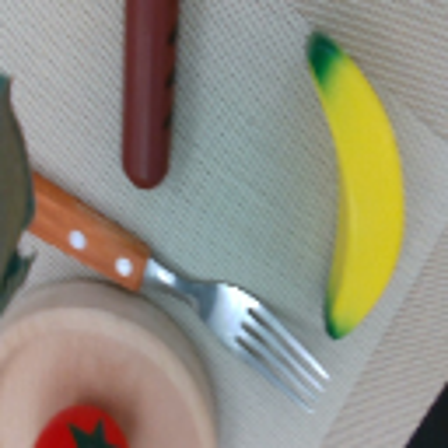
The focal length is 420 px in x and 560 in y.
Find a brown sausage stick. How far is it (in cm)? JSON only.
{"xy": [148, 89], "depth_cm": 16.1}
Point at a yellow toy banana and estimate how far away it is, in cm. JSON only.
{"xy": [362, 183], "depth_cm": 16.5}
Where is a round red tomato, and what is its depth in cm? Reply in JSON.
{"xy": [82, 428], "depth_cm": 18.4}
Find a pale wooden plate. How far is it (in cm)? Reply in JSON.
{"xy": [106, 358], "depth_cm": 19.2}
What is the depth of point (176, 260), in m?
0.196
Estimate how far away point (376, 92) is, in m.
0.173
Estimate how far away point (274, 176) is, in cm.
18.3
